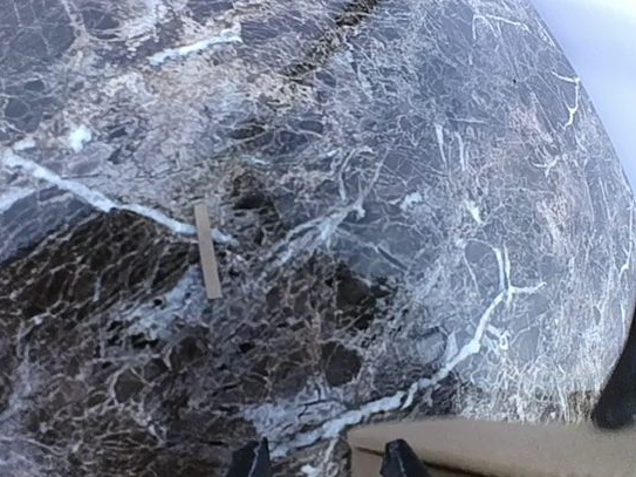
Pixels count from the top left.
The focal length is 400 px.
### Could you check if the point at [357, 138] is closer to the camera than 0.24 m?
yep

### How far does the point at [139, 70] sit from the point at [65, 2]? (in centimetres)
5 cm

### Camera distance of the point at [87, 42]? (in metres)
0.12 m

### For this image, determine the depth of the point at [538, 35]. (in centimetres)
37 cm

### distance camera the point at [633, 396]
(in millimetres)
82 mm

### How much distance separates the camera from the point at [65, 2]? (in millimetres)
115 mm

